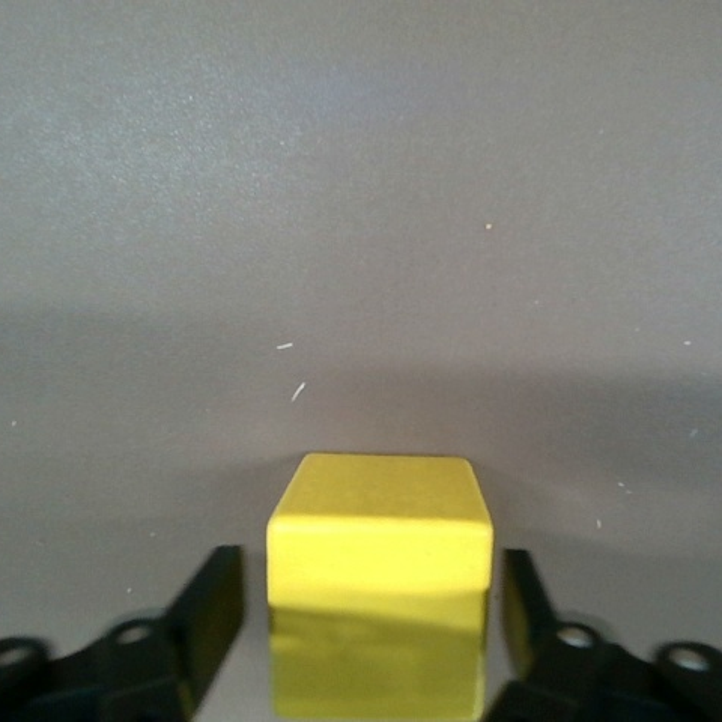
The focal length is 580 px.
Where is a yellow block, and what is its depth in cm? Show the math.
Position in the image: (379, 540)
Edges: (269, 585), (488, 588)
Apparent size = √((488 - 269)² + (588 - 585)²) = 219 px
Physical size ≈ 4.4 cm
Depth = focal length × physical size / apparent size = 580 × 4.4 / 219 = 11.7 cm
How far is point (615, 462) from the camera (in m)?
0.169
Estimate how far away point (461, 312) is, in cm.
16.3
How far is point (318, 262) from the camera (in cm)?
16.2
